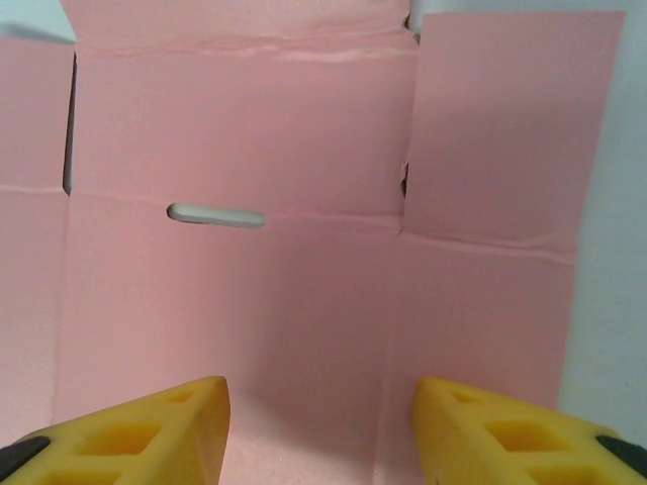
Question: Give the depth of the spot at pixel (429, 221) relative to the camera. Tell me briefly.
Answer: Looks like 0.089 m.

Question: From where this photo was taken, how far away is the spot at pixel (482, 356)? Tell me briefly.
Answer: About 0.086 m.

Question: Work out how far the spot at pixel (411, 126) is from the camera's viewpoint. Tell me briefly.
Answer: Around 0.093 m.

